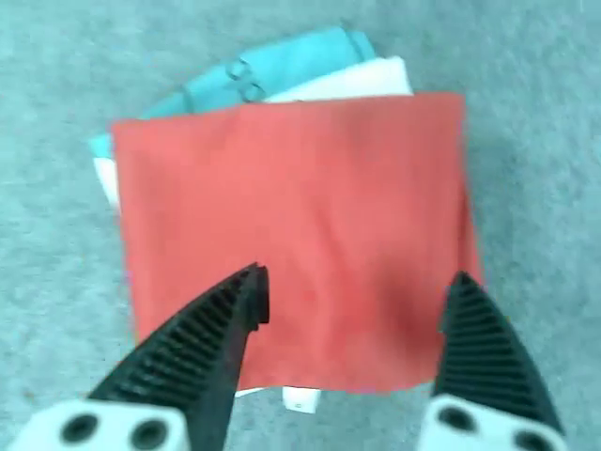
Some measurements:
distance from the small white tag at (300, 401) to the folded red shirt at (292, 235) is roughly 12 centimetres
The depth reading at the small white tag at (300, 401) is 27 centimetres.
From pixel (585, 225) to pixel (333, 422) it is 20 centimetres.
